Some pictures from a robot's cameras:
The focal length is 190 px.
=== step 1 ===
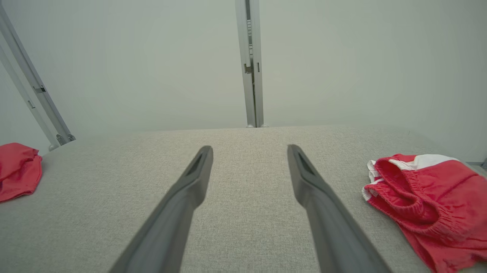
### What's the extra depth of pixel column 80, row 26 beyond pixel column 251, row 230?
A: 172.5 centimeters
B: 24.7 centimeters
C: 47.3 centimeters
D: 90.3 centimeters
C

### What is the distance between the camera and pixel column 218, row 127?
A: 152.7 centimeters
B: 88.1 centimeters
B

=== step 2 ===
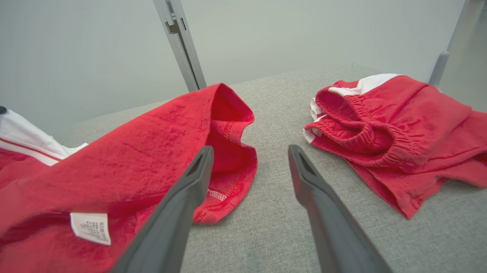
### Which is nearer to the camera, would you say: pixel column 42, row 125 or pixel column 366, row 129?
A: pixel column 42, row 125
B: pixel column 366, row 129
B

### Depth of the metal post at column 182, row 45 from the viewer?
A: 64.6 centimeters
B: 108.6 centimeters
A

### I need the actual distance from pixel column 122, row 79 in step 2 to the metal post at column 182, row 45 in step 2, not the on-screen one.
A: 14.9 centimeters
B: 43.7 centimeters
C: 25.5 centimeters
C

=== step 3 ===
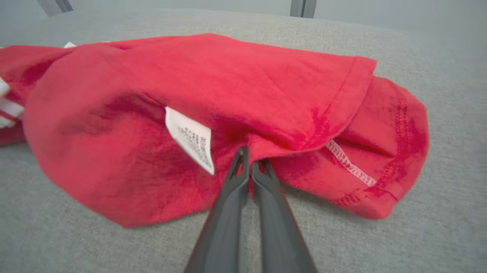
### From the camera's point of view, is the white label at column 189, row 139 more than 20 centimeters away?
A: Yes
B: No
B

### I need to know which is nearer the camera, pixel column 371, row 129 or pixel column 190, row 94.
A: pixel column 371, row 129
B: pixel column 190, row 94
B

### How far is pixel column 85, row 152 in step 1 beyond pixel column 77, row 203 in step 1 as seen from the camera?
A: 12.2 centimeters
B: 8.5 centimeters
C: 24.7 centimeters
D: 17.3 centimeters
D

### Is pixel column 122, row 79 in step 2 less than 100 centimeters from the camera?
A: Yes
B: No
A

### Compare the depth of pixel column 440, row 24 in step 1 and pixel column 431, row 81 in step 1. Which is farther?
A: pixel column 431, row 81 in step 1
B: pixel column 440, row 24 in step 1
A

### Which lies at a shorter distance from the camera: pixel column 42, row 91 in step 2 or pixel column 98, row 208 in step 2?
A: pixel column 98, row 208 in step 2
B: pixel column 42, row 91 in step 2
A

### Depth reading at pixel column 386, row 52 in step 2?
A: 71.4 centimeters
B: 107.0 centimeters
A

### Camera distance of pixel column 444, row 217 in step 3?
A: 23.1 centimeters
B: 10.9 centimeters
B

